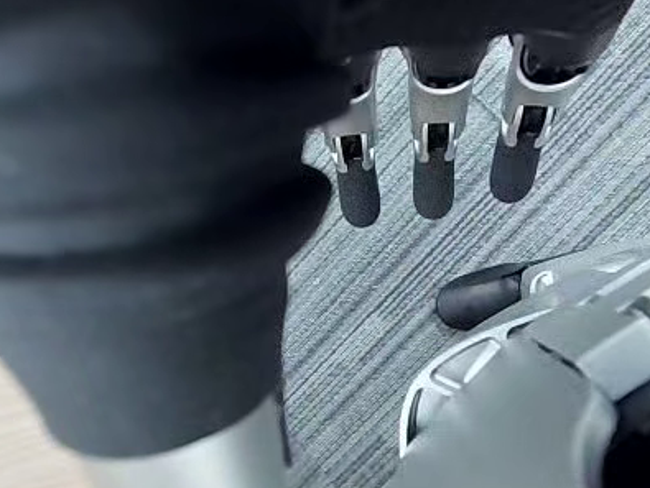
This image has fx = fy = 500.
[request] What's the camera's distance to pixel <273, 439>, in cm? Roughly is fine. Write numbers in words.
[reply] seven centimetres
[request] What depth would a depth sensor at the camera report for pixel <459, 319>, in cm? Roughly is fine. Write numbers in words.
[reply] fifty-six centimetres
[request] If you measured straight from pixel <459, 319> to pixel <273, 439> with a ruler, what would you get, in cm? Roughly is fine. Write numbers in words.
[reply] fifty-two centimetres
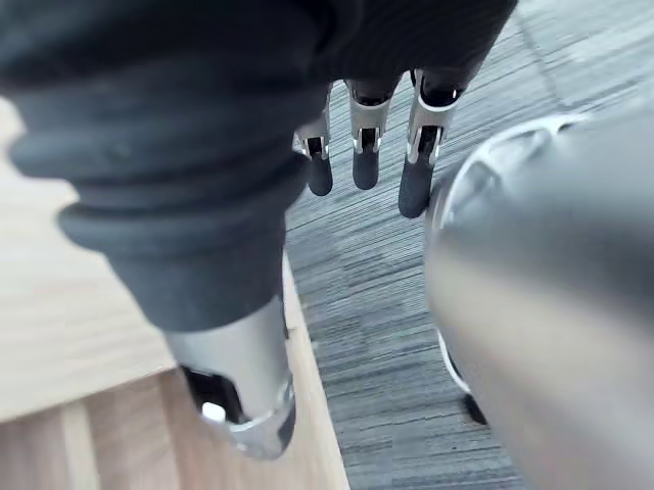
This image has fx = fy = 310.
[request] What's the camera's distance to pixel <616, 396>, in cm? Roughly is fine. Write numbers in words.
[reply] ten centimetres
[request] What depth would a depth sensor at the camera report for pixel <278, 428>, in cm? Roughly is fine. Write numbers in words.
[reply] seven centimetres
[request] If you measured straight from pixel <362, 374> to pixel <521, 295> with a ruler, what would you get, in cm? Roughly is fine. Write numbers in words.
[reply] fifty-three centimetres
